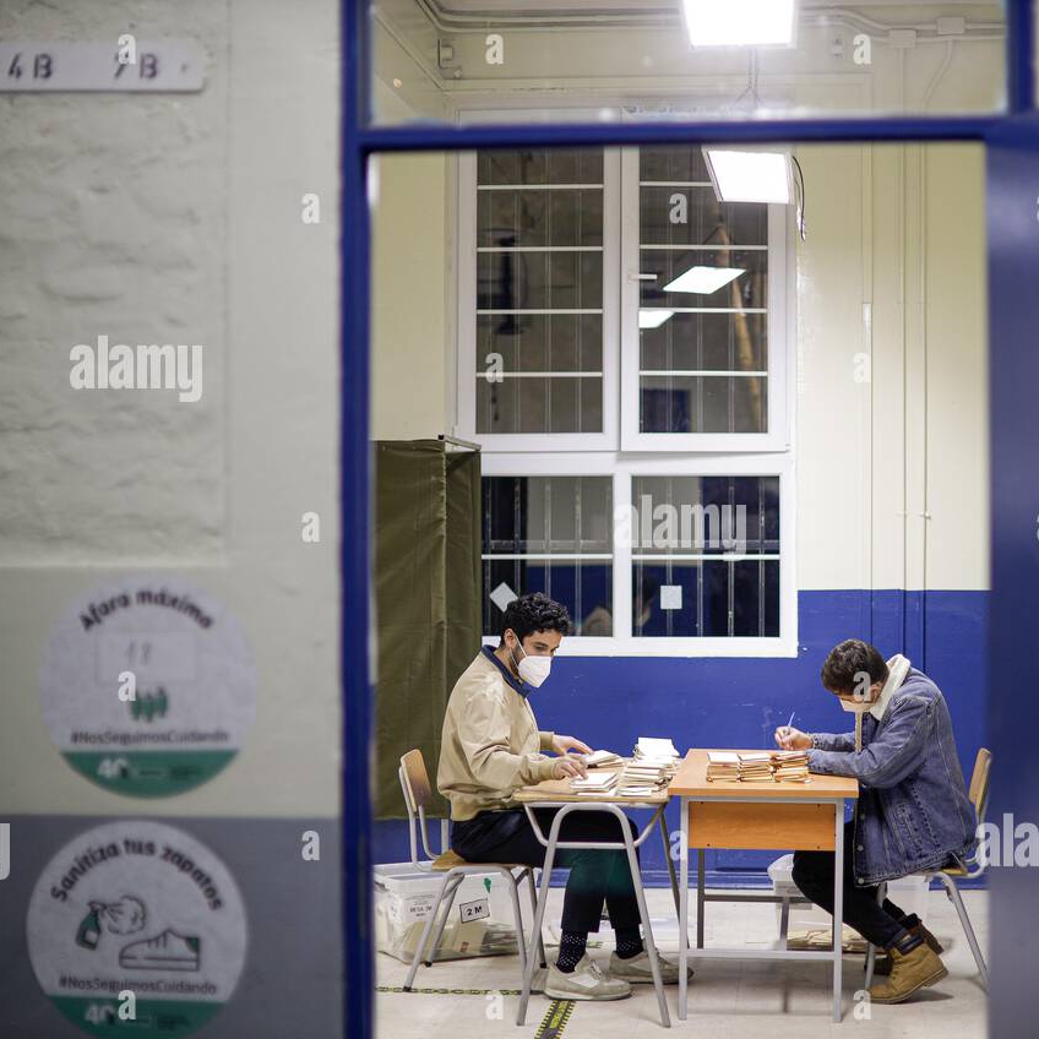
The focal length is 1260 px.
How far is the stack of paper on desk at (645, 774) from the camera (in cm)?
477.3
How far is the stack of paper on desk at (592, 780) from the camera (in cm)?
462.9
